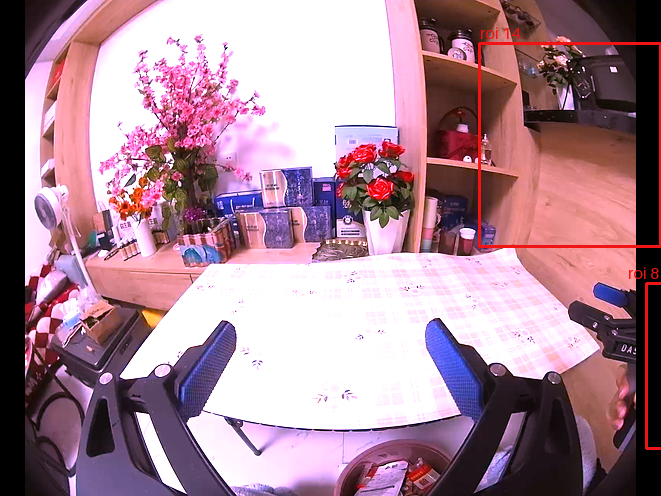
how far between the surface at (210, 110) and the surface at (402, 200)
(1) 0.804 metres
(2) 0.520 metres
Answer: 1
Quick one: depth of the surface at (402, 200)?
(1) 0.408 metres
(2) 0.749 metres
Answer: 2
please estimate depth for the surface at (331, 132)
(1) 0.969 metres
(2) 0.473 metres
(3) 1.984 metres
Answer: 1
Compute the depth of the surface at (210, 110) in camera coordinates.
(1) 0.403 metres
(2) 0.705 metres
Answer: 2
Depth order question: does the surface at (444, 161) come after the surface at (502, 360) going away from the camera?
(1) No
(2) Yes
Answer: 2
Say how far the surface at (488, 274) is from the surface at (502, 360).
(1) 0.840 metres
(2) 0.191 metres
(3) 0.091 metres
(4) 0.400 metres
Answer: 4
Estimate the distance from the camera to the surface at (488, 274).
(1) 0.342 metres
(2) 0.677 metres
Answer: 2
